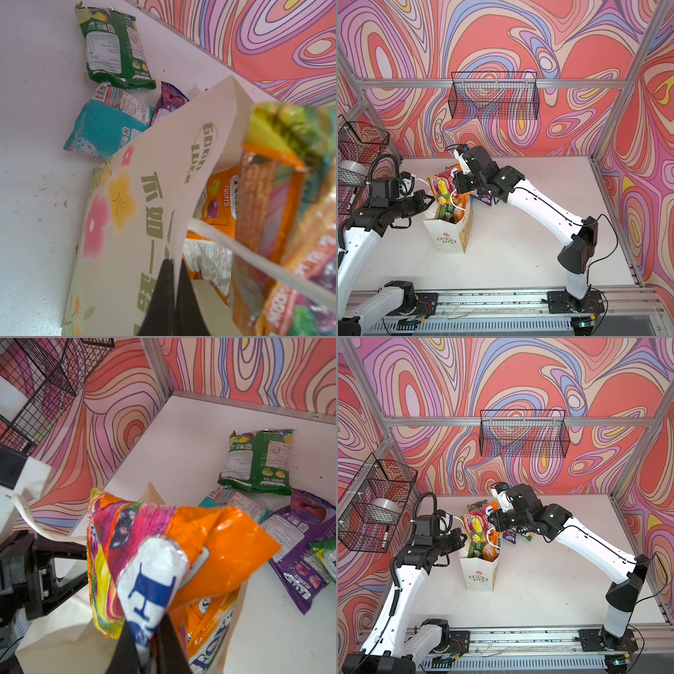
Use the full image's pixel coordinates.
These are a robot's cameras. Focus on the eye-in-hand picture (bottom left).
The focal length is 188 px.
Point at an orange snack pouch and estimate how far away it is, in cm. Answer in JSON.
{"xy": [207, 553], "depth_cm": 6.9}
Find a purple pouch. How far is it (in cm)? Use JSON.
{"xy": [305, 541], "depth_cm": 30.2}
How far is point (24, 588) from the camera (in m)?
0.179
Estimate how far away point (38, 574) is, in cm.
17.5
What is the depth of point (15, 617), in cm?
16.4
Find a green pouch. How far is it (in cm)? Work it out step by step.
Pixel: (257, 463)
Edges: (254, 492), (256, 431)
Span in the image = sqrt((256 - 254)^2 + (492 - 431)^2) = 61 px
Actual span ≈ 13.4 cm
Depth = focal length * actual span / span in the image = 188 * 13.4 / 61 = 41.3 cm
